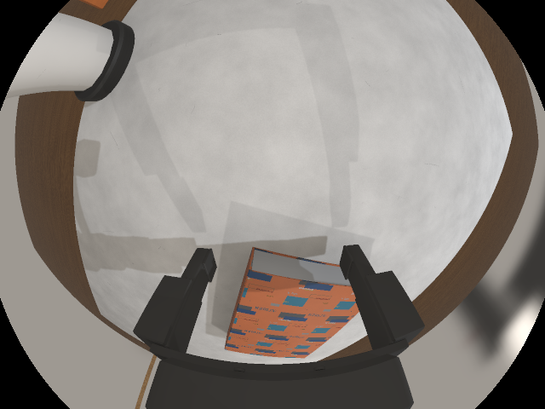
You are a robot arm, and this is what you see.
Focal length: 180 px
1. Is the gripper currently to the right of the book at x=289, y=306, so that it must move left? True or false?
False.
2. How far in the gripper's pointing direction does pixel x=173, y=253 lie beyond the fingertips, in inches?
0.7in.
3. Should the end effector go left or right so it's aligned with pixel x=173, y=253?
Left.
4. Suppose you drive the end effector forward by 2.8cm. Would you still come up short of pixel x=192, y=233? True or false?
False.
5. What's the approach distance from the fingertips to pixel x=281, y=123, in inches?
0.8in.
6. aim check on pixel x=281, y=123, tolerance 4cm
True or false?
False.
